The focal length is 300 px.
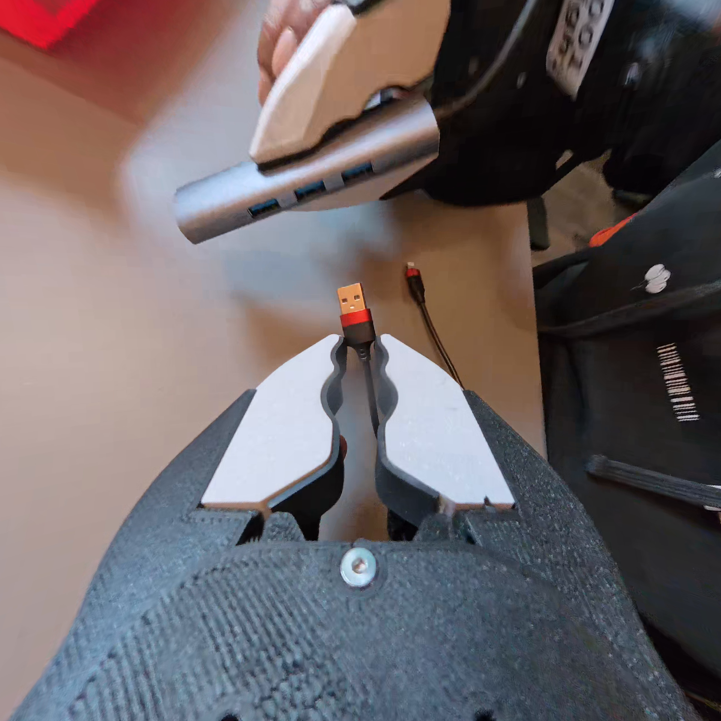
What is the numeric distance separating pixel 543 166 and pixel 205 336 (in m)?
0.333

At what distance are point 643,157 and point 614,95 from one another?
28 millimetres

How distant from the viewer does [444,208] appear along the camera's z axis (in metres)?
0.250

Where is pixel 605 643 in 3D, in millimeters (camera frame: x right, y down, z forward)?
(36, 41, 44)

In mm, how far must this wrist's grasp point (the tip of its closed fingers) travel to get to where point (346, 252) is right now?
87

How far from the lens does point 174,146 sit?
0.574 ft

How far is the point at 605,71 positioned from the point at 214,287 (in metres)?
0.201

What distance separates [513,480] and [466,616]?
32 millimetres

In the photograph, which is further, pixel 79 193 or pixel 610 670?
pixel 79 193

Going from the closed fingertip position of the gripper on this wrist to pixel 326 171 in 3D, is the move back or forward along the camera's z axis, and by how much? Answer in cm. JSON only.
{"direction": "back", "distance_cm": 2.7}

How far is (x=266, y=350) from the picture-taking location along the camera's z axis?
16.7 cm

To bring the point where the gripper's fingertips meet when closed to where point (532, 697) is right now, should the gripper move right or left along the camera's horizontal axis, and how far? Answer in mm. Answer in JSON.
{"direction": "right", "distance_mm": 22}

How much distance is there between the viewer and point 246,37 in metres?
0.213

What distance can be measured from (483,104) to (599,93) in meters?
0.048

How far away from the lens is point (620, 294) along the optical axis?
22.8 centimetres

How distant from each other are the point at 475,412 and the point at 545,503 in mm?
28

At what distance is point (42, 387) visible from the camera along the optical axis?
0.127m

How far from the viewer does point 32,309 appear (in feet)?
0.434

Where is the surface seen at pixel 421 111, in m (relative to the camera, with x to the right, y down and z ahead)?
(0.023, -0.093, 0.113)

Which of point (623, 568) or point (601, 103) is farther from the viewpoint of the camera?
point (623, 568)

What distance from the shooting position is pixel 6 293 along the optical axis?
0.130m

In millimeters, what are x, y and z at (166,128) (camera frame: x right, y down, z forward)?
(-113, -135, 176)

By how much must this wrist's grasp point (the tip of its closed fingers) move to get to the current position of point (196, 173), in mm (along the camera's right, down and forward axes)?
(-95, -100, 32)

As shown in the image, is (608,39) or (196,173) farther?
(196,173)

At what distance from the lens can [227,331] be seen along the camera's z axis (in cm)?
16.2

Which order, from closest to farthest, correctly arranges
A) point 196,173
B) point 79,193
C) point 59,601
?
point 59,601 < point 79,193 < point 196,173

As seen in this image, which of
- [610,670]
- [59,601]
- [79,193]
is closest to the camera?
[610,670]
